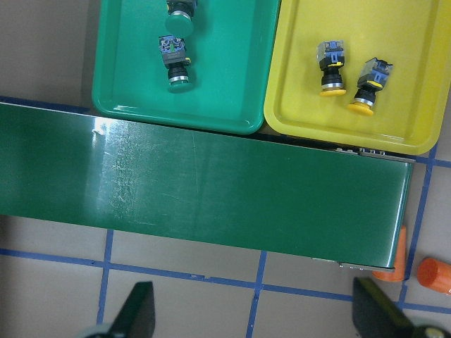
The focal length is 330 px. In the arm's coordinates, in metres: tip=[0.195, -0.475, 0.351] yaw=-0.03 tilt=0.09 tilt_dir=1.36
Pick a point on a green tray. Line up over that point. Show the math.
Green tray: at (229, 46)
Where the gripper would land: (233, 205)
Gap right in the image ≈ 0.000 m
Gap up in the image ≈ 0.235 m
Image right, in the arm's axes = (cos(yaw), sin(yaw)) = (cos(-0.03), sin(-0.03)) = (1.000, -0.030)
Image up, in the arm's axes = (-sin(yaw), cos(yaw)) = (0.030, 1.000)
Move = gap right × image right + gap up × image up = 0.000 × (1.000, -0.030) + 0.235 × (0.030, 1.000) = (0.007, 0.235) m
New position = tip + move = (0.195, -0.475) + (0.007, 0.235) = (0.202, -0.240) m
Length of the move = √(0.007² + 0.235²) = 0.235 m
Lined up before the move (within 0.02 m)? 0.235 ≥ 0.02, so no
